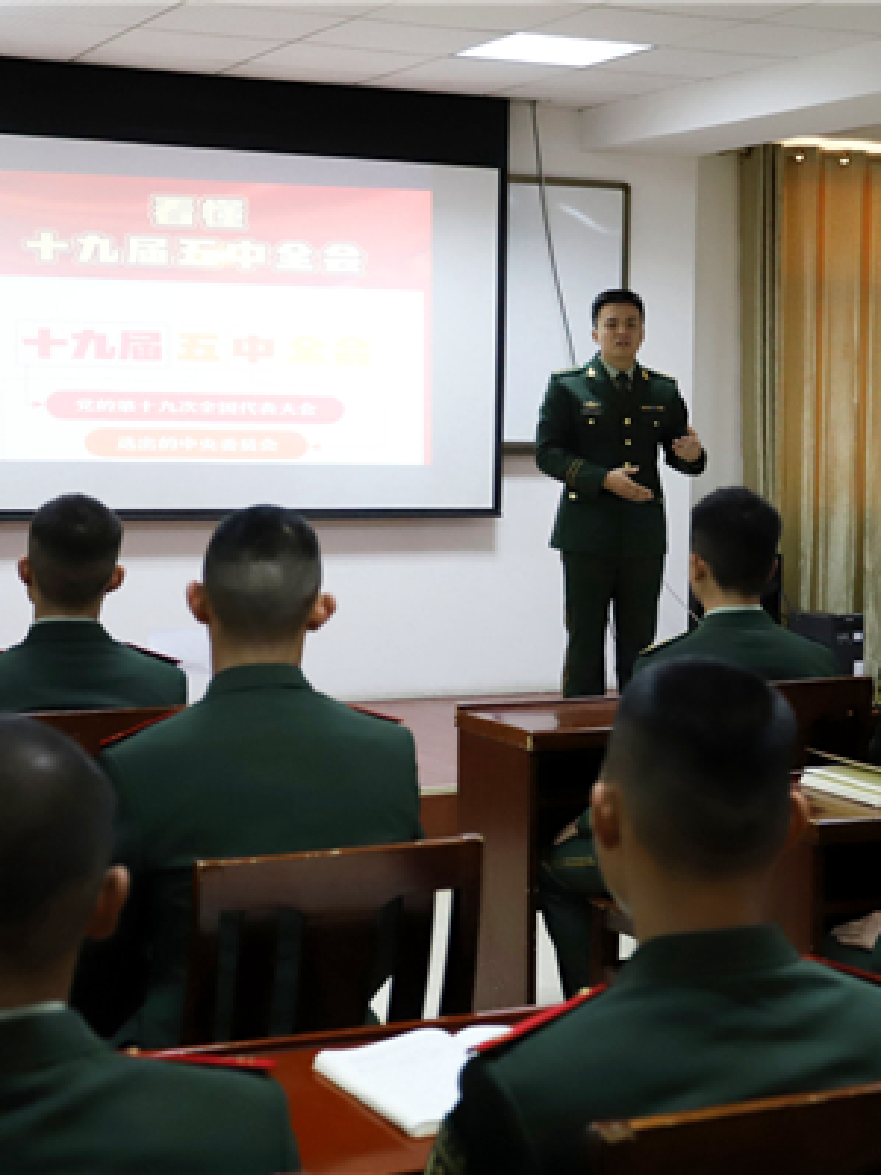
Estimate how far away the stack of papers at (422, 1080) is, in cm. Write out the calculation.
Endpoints: (313, 1068), (507, 1026)
Physical size ≈ 17.8 cm
Apparent size = √((507 − 313)² + (1068 − 1026)²) = 198 px
Focal length ≈ 1660 px
Depth = focal length × physical size / apparent size = 1660 × 17.8 / 198 = 149.2 cm
